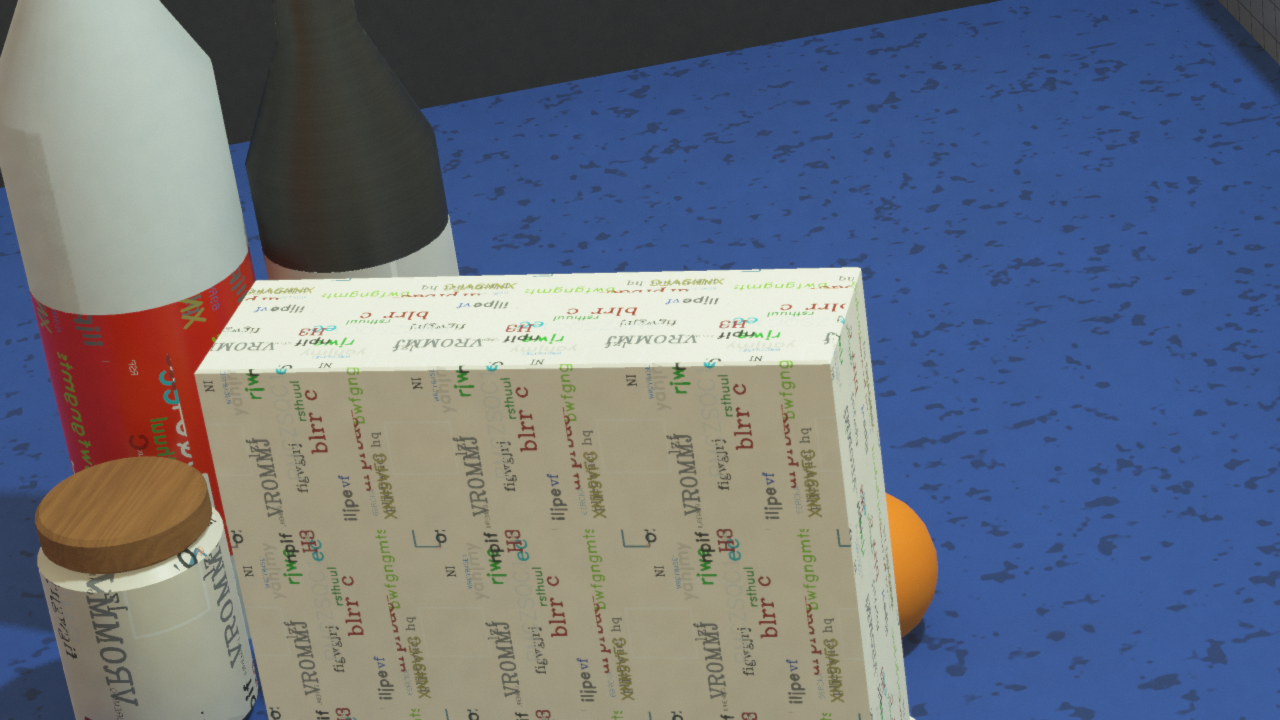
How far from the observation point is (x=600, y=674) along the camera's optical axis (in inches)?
36.85

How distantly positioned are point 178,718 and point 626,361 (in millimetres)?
444

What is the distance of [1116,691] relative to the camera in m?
1.24

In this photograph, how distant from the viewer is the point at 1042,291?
1.54 meters

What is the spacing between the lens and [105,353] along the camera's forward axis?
4.238 feet

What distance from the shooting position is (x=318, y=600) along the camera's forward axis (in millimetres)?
944

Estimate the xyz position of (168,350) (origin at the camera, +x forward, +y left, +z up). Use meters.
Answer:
(1.292, 0.183, 0.004)

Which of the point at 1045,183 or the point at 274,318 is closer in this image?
the point at 274,318

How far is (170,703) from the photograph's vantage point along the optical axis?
1.27 m

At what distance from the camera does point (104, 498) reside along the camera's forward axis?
4.158ft

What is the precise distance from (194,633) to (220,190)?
17.2 centimetres

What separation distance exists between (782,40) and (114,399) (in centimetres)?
64.3

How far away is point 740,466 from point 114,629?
42.9 cm

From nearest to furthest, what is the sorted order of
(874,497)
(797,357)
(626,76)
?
(797,357) < (874,497) < (626,76)

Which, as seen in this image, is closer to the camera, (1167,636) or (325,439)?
(325,439)

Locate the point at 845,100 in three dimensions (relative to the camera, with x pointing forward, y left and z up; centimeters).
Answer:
(176.2, -10.9, 13.7)

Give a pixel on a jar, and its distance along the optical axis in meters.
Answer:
(144, 595), 1.246 meters

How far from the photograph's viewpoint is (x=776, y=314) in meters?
0.90
